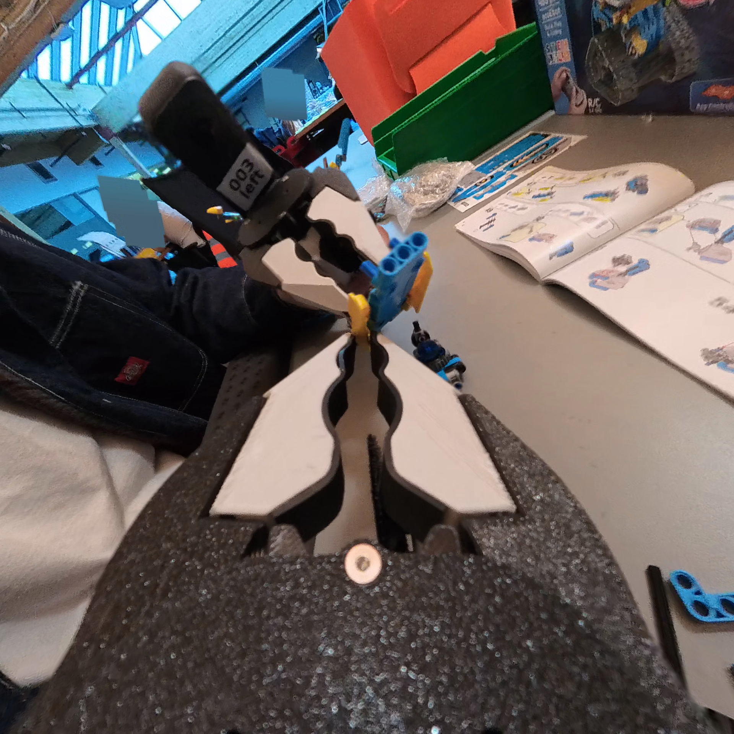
I'd like the distance from the camera to the spot at (600,137). In centimeters, please. Leave out the unit.
36.7
Camera-to-black axle near (661,619) range? In centimeters, please. Leave out the unit.
11.7
Depth reading at the blue bent beam near (703,600)? In centimeters, please. Leave out the unit.
11.2
Tell me: the spot at (133,460) or the small blue-and-black sub-build near (437,357), which is nearer the camera?
small blue-and-black sub-build near (437,357)
Which is the more distant of the spot at (442,497) and the spot at (375,497)?
spot at (375,497)
